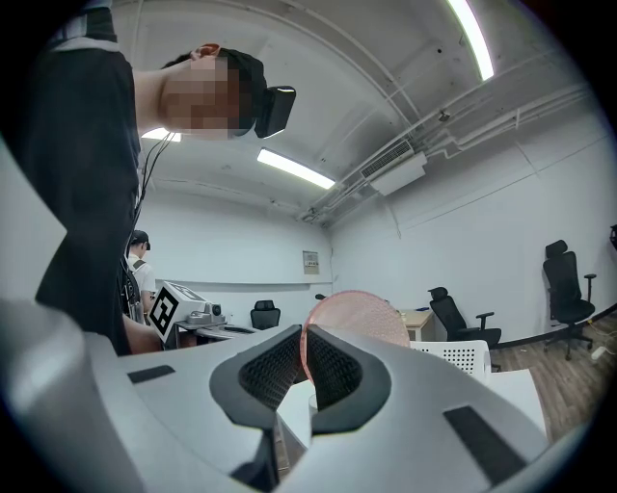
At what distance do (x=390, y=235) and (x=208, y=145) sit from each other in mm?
3488

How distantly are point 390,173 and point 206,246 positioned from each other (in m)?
3.29

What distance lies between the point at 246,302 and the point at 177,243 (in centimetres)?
160.1

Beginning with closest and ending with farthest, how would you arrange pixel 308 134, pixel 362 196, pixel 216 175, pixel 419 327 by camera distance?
pixel 419 327
pixel 308 134
pixel 216 175
pixel 362 196

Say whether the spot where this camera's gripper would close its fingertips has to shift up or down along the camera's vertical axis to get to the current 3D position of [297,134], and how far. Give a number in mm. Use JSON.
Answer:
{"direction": "up", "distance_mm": 1855}

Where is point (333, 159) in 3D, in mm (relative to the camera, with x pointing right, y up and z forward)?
(498, 1694, 2334)

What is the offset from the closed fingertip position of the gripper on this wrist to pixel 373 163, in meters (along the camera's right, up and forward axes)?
(1.044, 1.431, 1.793)

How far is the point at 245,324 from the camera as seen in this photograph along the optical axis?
2357 millimetres

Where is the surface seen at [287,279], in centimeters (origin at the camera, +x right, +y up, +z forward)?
(-36.6, -54.6, 302.1)

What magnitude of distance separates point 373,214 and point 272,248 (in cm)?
226.4

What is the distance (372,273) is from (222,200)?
3.40 m

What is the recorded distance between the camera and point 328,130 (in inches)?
71.47

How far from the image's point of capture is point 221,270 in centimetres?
234.4

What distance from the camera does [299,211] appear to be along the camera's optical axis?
335.4 cm

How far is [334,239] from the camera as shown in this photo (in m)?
3.85

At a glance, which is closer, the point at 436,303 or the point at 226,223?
the point at 436,303

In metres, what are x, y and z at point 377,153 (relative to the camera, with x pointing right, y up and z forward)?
(1.012, 1.409, 1.699)

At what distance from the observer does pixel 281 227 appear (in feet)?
10.76

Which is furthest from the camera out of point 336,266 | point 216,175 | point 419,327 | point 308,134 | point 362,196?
point 336,266

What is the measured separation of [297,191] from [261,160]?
145.8 centimetres

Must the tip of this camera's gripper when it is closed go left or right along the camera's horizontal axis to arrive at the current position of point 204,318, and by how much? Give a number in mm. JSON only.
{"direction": "left", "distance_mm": 141}

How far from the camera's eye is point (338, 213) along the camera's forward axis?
362.1 centimetres

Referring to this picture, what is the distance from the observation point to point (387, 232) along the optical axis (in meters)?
2.60

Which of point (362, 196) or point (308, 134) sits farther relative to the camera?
point (362, 196)

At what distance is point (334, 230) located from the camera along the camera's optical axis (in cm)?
386.1

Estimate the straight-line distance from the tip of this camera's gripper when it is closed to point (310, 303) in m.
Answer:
3.32

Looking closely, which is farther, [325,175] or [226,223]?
[226,223]
